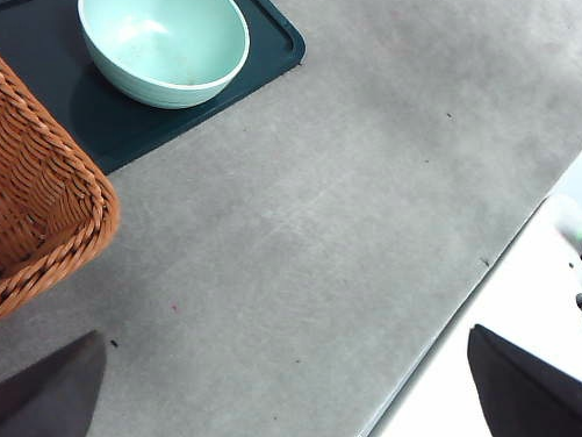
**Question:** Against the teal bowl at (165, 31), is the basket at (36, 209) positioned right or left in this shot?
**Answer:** Left.

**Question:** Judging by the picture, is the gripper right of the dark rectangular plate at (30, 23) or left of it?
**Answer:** Right.

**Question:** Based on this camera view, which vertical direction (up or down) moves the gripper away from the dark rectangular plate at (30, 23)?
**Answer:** Down.

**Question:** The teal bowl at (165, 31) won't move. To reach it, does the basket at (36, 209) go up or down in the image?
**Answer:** Up.

